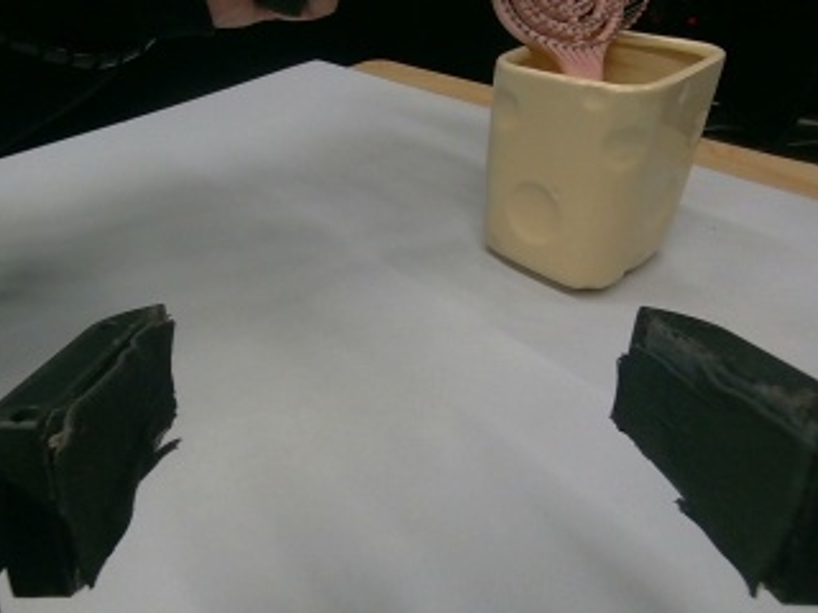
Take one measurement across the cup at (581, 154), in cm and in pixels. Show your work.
Real span: about 9.8 cm
Opposite edges: (489, 136), (687, 175)
Apparent span = sqrt((687 - 489)^2 + (175 - 136)^2) = 202 px
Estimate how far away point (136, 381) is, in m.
0.080
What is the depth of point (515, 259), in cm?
30.8
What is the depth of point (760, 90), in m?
1.488
